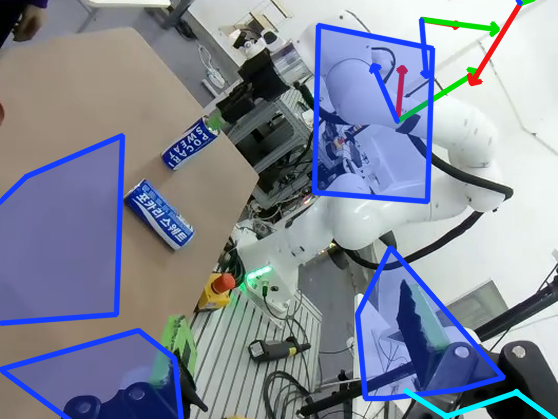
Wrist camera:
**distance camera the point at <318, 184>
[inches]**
About 116.0 inches.

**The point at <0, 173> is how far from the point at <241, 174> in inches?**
About 26.7 inches.

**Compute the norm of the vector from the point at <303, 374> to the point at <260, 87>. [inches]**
About 30.2 inches.

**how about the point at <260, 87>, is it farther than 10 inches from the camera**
Yes.

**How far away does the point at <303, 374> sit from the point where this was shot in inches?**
About 39.7 inches.

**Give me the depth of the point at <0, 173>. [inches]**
About 17.1 inches.

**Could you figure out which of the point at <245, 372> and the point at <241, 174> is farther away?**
The point at <241, 174>.

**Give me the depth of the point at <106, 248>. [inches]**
About 21.3 inches.

